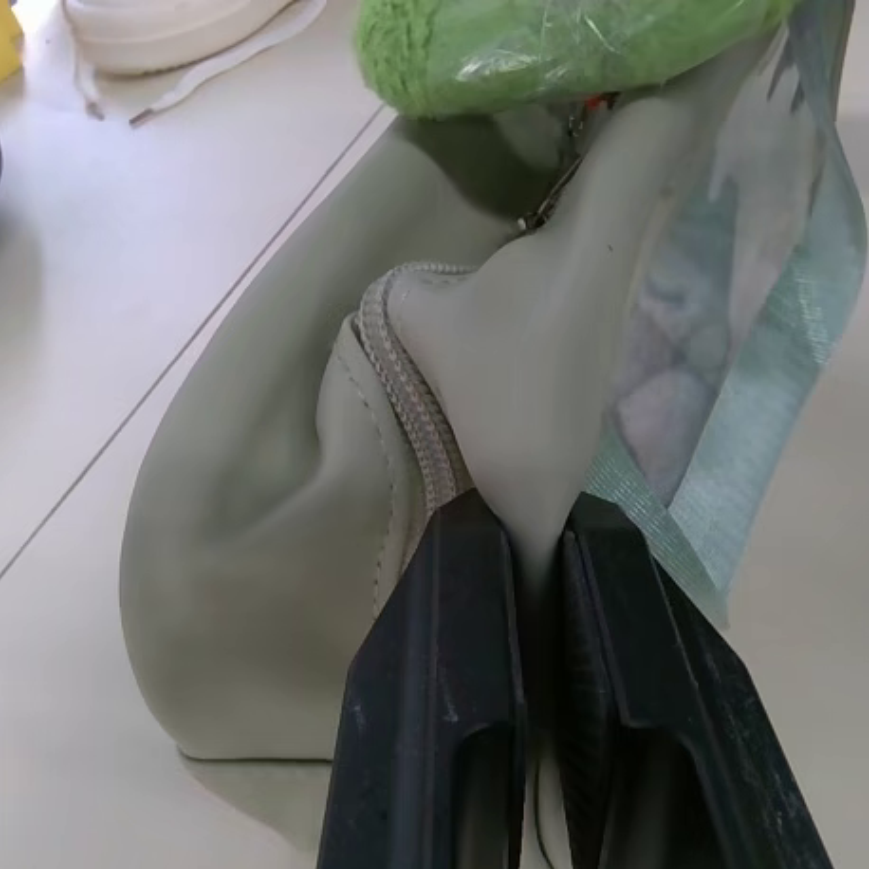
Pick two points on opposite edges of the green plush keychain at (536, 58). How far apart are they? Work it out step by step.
Actual size ≈ 5.6 cm
Edges: (359, 58), (710, 58)
Size in pixels = 710 - 359 = 351 px
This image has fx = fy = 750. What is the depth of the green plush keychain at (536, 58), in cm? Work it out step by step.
Depth = focal length · actual size / size in pixels = 750 · 5.6 / 351 = 12.0 cm
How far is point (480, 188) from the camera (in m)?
0.128
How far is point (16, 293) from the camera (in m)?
0.368
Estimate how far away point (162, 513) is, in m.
0.103
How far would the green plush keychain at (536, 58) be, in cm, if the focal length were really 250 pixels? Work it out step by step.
Depth = focal length · actual size / size in pixels = 250 · 5.6 / 351 = 4.0 cm
